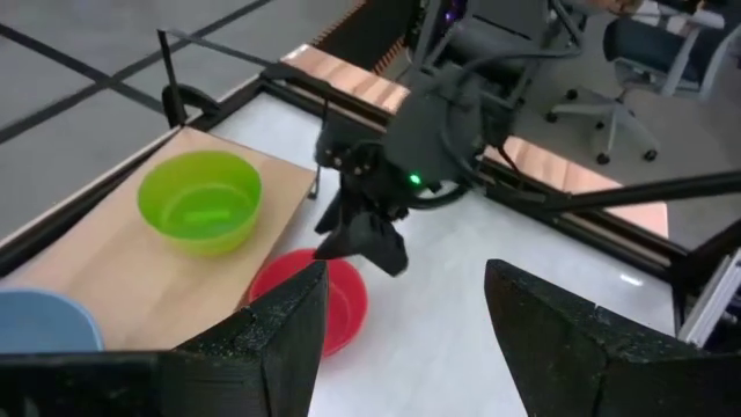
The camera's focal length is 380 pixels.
Query: L/R offset to the green bowl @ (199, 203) from the tips, in m? Tell me briefly.
Result: Just about 0.209 m to the left.
Query: would 0.21 m of forward travel leave the gripper short of the green bowl
True or false?
Result: true
